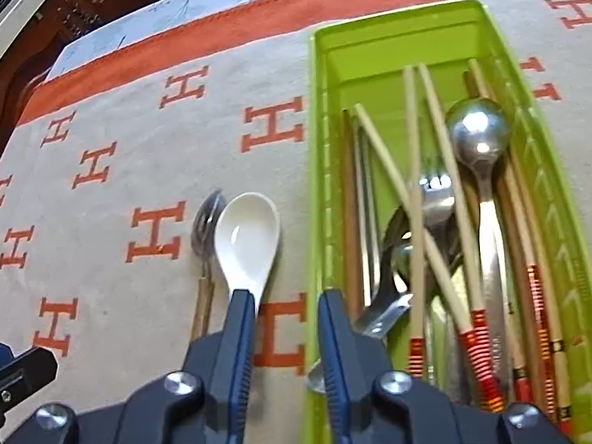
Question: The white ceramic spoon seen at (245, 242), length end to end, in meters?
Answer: 0.063 m.

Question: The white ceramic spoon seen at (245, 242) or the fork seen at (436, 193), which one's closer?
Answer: The fork.

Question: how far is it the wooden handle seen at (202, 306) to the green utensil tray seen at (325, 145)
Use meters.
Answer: 0.115 m.

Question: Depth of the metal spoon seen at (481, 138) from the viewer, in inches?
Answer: 8.2 in.

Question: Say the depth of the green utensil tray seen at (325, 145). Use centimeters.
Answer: 22.8 cm.

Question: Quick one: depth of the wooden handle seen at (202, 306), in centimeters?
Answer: 23.7 cm.

